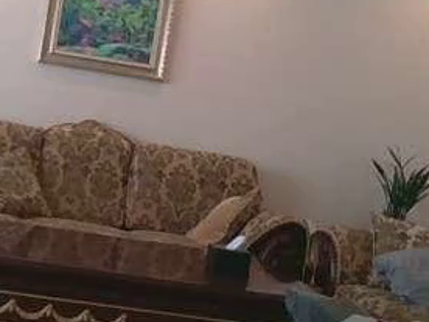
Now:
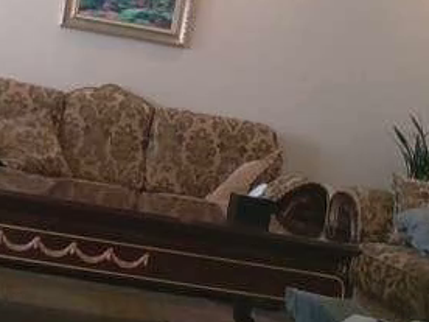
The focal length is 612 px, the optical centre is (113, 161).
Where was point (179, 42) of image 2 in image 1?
[157, 77]
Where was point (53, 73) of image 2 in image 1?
[32, 110]
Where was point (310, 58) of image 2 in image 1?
[288, 91]
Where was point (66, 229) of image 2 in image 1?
[41, 291]
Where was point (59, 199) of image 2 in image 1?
[34, 262]
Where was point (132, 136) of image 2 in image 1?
[112, 173]
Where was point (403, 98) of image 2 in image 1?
[380, 130]
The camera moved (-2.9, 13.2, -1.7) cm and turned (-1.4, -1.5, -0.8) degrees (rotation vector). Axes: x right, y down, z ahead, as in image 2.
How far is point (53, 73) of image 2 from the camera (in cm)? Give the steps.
Match in image 1: (32, 110)
Lens distortion: small
Without the rotation = (32, 110) rotated by (1.4, 1.5, 0.8) degrees = (49, 94)
Shift in y = 94 - 73 = 21 px
Pixels from centre = 94 - 161 = -67 px
Depth = (focal length * move down - pixels from centre * move ahead) / shift = (612 * 13.2 - (-67) * (-1.7)) / 21 = (8078.4 - 113.9) / 21 = 7964.5 / 21 = 379.3 cm
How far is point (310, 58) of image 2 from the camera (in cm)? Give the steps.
Match in image 1: (288, 91)
Lens distortion: small
Without the rotation = (288, 91) rotated by (1.4, 1.5, 0.8) degrees = (307, 78)
Shift in y = 78 - 58 = 20 px
Pixels from centre = 78 - 161 = -83 px
Depth = (focal length * move down - pixels from centre * move ahead) / shift = (612 * 13.2 - (-83) * (-1.7)) / 20 = (8078.4 - 141.1) / 20 = 7937.3 / 20 = 396.9 cm
